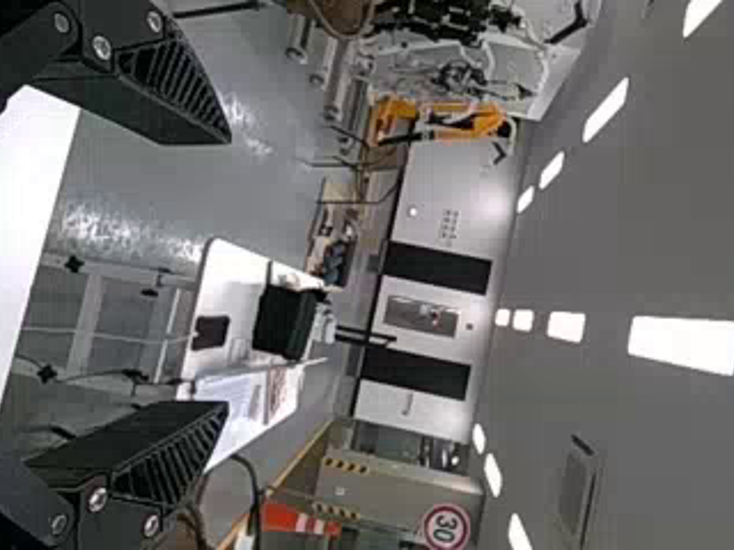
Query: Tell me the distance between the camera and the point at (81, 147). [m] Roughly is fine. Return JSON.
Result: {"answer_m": 1.7}
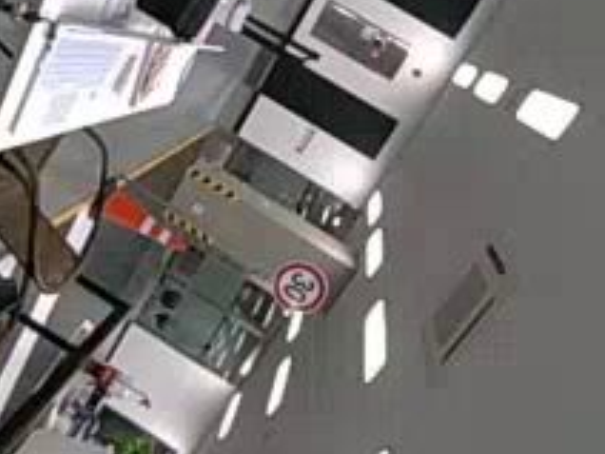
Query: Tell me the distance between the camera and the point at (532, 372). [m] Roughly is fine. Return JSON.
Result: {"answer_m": 3.2}
